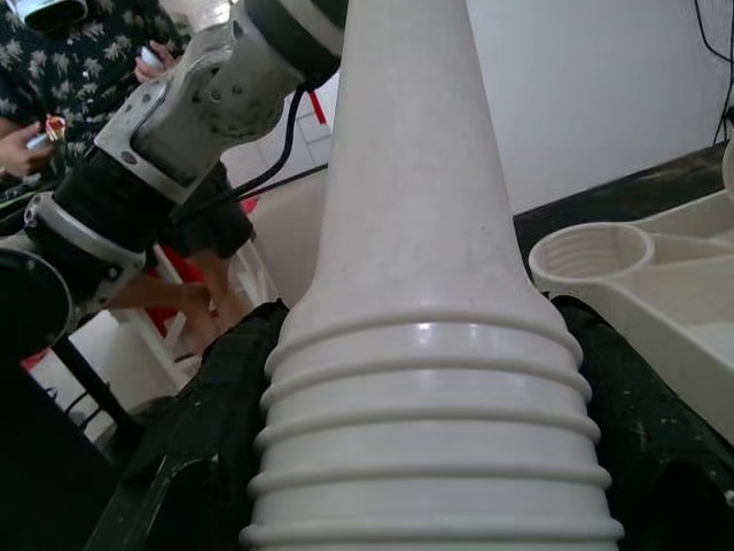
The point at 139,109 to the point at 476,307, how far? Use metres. 0.242 m.
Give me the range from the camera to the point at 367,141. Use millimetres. 80 mm.
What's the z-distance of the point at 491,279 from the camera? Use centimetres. 6.5 cm.
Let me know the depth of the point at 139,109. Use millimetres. 241 mm.
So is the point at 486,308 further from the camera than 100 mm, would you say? No.
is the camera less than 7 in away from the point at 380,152 Yes.
